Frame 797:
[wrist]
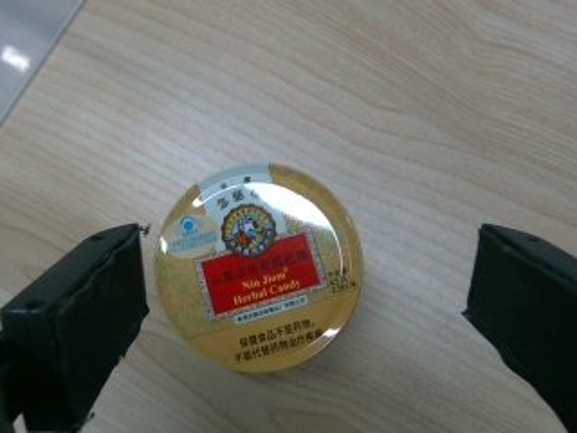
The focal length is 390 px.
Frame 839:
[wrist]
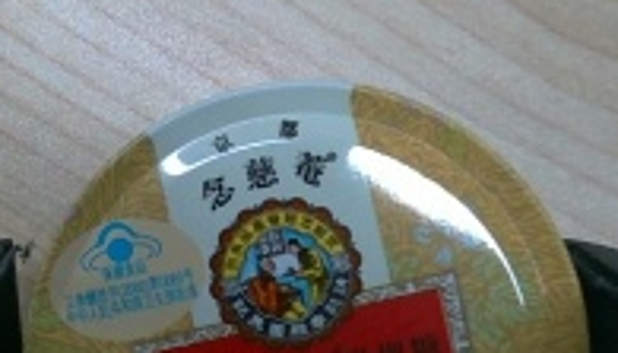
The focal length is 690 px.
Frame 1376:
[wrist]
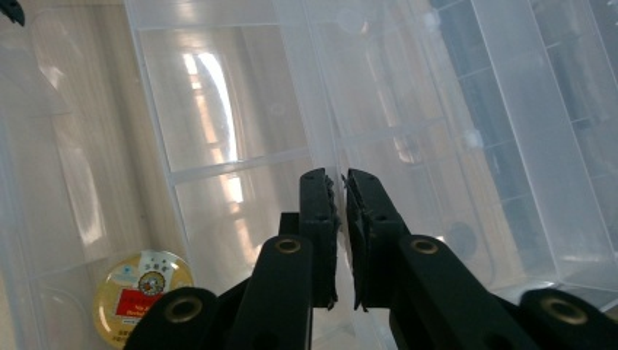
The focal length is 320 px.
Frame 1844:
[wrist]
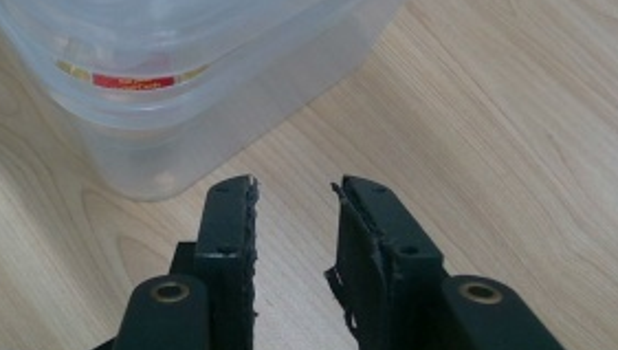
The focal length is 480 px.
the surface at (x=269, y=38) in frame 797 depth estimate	16.8 centimetres
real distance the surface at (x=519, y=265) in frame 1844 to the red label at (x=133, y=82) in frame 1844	21.7 centimetres
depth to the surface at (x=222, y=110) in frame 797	16.2 centimetres
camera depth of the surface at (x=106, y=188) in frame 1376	25.3 centimetres
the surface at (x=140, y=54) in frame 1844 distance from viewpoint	13.2 centimetres
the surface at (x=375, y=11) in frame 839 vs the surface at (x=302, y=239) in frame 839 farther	the surface at (x=375, y=11) in frame 839
